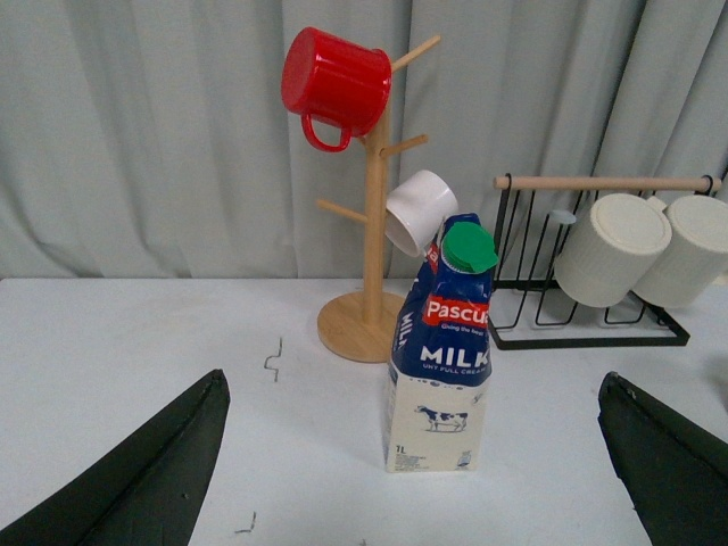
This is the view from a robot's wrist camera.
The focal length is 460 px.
From the tips of the fingers, how far is it to the milk near (441,352), in mm? Roughly is fine. Return JSON. -> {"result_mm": 192}
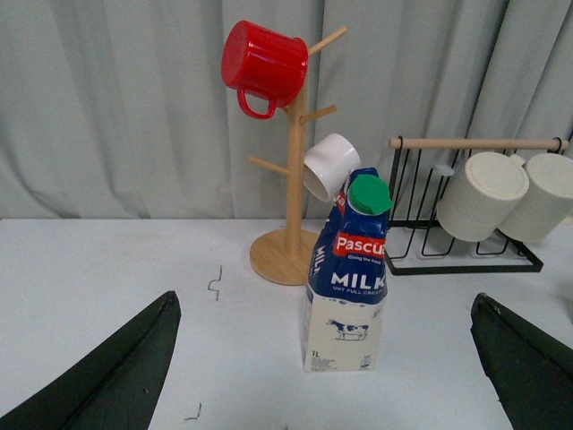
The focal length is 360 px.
From the tips of the fingers, how far is it to the milk, in mm? Roughly is fine. Return JSON. -> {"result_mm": 188}
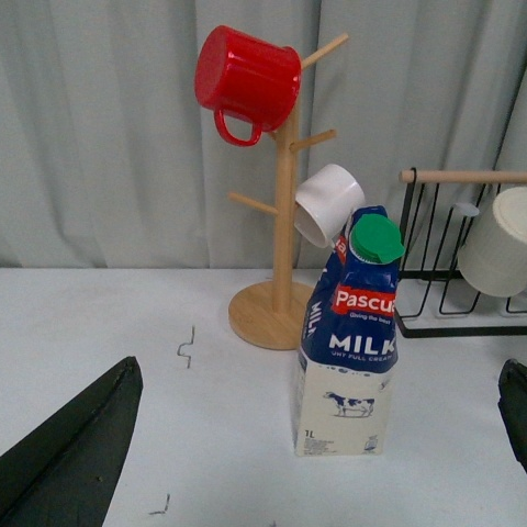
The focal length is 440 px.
From the tips of the fingers, how far is it to the milk, in mm? Roughly is fine. Return JSON. -> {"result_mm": 188}
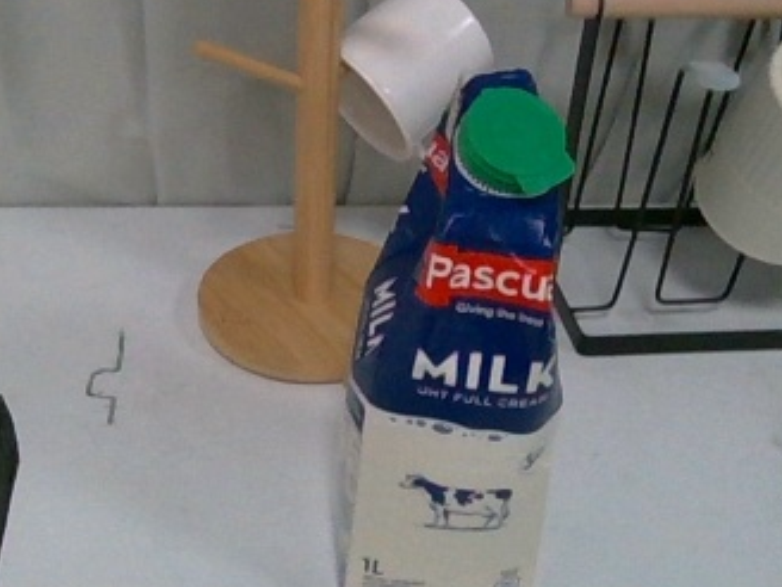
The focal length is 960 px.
From the tips of the fingers, how far is it to the milk, in mm? Roughly is fine. Return JSON. -> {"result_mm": 192}
